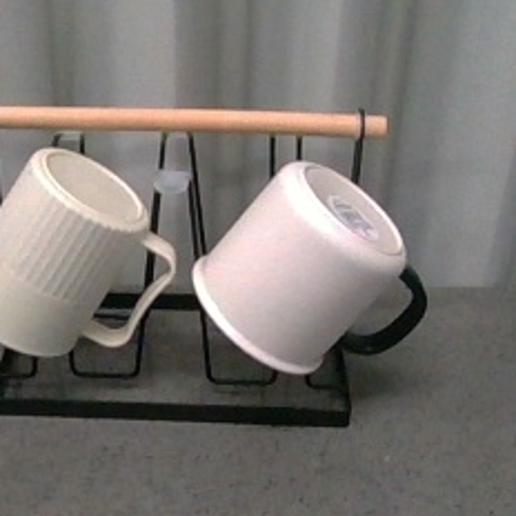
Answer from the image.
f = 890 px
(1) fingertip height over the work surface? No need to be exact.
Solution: 11in
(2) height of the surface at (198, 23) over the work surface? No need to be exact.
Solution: 8in
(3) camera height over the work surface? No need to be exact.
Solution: 14in
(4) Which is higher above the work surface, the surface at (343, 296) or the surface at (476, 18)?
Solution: The surface at (476, 18)
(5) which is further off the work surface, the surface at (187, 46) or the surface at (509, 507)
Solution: The surface at (187, 46)
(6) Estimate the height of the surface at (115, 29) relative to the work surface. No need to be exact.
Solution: 8in
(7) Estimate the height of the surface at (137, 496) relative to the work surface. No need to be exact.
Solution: 0in
